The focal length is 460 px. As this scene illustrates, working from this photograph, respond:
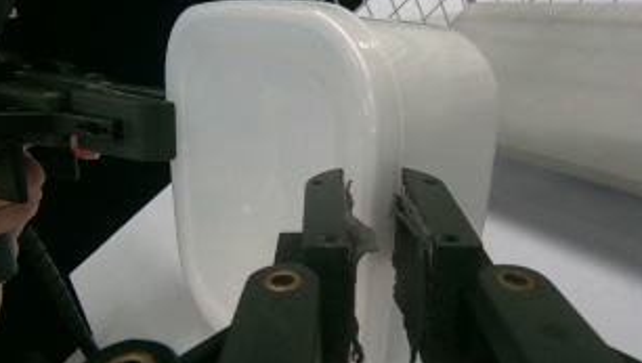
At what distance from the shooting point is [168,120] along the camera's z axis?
0.183 metres

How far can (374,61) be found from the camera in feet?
0.329

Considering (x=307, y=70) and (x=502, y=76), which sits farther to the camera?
(x=502, y=76)

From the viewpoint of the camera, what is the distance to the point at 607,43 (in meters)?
0.310

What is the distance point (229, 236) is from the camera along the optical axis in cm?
18.5

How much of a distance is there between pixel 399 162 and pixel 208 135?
9.8cm

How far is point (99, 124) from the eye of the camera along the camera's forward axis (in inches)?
7.00

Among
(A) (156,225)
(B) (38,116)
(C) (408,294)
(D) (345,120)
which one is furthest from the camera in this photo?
(A) (156,225)

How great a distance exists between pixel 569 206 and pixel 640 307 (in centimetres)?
6.8

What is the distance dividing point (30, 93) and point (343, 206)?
6.12 inches

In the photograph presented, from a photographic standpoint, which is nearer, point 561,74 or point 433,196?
point 433,196

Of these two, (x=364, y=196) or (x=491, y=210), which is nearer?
(x=364, y=196)

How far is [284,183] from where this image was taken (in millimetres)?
159

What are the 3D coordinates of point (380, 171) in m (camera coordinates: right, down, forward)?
(0.013, -0.002, 0.101)

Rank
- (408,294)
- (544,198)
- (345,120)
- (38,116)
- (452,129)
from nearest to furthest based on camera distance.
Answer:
(408,294) < (345,120) < (452,129) < (38,116) < (544,198)

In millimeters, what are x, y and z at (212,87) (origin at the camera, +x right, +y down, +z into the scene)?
(-40, -35, 170)

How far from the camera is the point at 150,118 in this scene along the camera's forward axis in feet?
0.579

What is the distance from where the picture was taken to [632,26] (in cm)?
30.9

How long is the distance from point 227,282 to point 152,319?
0.697 ft

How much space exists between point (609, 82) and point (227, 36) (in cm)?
25.4

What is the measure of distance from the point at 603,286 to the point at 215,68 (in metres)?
0.212

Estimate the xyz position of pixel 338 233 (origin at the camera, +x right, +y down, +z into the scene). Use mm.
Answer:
(3, 9, 77)

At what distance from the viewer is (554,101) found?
0.978 feet
